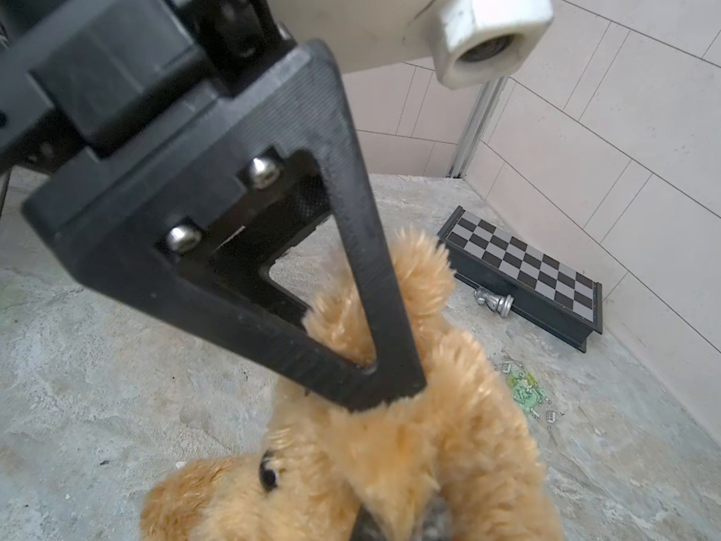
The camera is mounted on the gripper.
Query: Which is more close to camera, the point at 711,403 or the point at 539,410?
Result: The point at 539,410
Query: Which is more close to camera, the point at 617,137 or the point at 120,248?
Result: The point at 120,248
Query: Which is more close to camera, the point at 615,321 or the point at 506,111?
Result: The point at 615,321
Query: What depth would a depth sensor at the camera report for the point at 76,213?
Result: 8.3 cm
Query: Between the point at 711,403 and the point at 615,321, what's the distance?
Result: 14.9 cm
